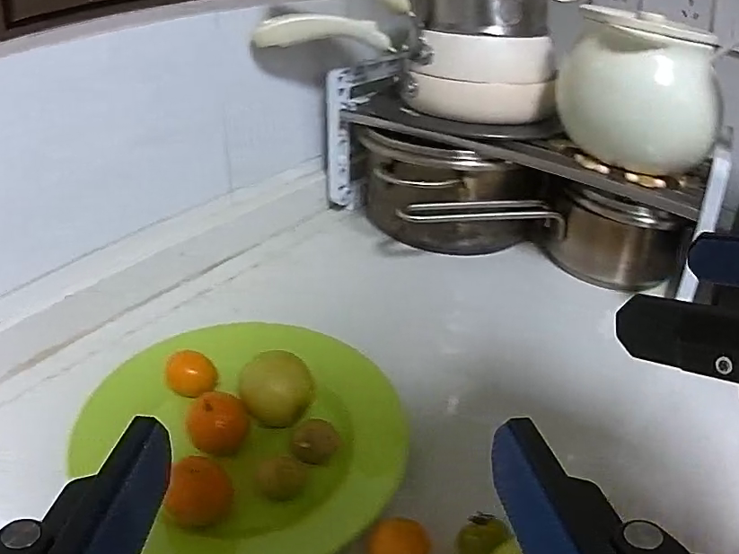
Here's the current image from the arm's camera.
the green apple @ (275, 383) grasp width (m)	0.048
farthest of the green apple @ (275, 383) and the green plate @ (265, 541)	green apple
